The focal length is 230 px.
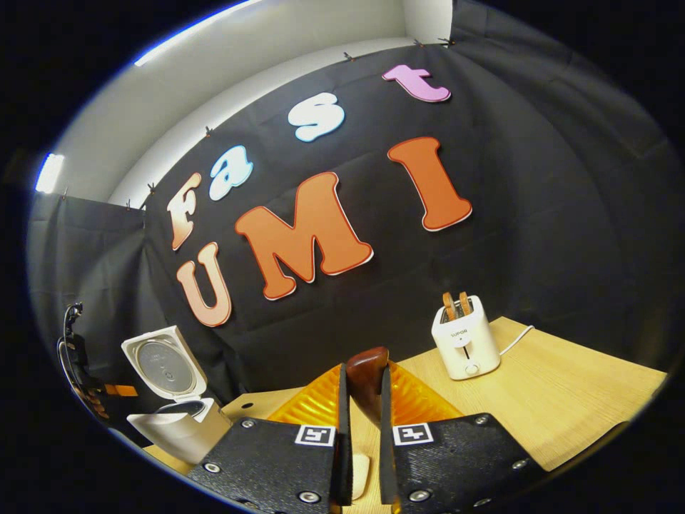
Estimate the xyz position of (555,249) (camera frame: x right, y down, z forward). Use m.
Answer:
(0.620, -0.032, 0.451)

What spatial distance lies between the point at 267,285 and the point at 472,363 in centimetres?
59.4

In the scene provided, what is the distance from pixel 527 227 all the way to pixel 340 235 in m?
0.55

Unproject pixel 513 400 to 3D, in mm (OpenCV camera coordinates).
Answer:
(291, 285, 235)

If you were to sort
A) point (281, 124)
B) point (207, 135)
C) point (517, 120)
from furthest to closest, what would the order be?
point (207, 135), point (281, 124), point (517, 120)

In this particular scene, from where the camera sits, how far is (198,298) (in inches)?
30.17

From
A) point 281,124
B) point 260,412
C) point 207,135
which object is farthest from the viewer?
point 207,135

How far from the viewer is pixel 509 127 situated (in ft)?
1.53

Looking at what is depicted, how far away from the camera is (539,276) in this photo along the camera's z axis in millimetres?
487

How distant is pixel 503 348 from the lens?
415 millimetres

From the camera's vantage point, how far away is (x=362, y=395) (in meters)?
0.11

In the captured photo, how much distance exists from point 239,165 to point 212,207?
0.20m

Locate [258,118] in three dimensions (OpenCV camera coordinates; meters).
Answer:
(-0.352, -0.630, 0.719)

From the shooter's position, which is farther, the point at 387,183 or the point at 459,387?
the point at 387,183

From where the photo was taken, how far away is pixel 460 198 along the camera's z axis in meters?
0.55

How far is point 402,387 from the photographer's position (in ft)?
0.32

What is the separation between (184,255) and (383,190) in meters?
0.83

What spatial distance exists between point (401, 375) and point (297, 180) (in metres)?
0.65

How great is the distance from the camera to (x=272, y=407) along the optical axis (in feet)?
1.99

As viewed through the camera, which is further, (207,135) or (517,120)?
(207,135)

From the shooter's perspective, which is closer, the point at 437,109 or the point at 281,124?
the point at 437,109

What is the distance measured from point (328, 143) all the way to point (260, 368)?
922 millimetres

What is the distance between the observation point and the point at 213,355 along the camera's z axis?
84.3 centimetres
